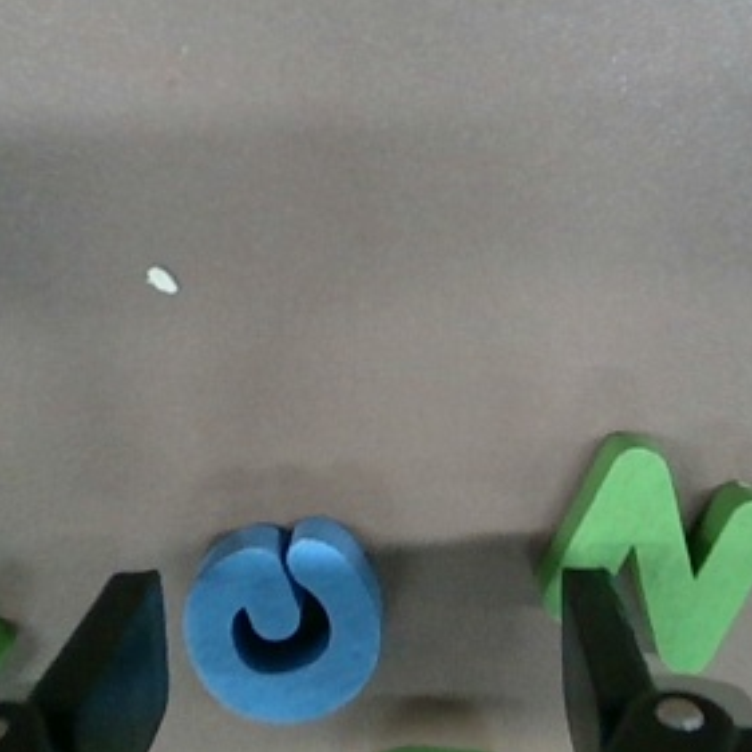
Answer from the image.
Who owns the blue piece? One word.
Unknown

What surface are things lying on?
They are lying on a plain, grayish-brown surface.

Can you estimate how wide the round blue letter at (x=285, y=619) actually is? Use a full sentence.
From the image, the width of the round blue letter at (x=285, y=619) is estimated at 31 mm.

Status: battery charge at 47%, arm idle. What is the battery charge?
47%

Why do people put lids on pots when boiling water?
A lid traps heat, so the water boils faster.

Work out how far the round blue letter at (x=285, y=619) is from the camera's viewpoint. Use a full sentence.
From the viewpoint of this photo, the round blue letter at (x=285, y=619) is 161 mm away.

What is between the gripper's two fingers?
A blue letter-shaped piece

